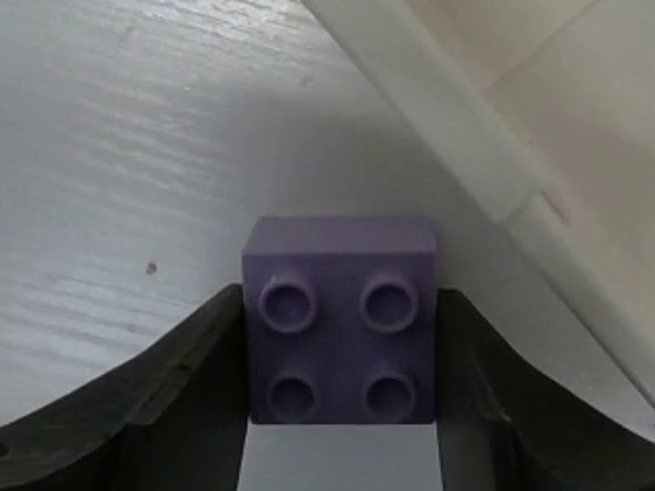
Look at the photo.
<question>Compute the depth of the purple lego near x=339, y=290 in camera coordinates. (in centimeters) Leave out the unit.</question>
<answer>12.8</answer>
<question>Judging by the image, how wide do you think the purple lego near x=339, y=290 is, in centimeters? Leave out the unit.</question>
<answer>2.9</answer>
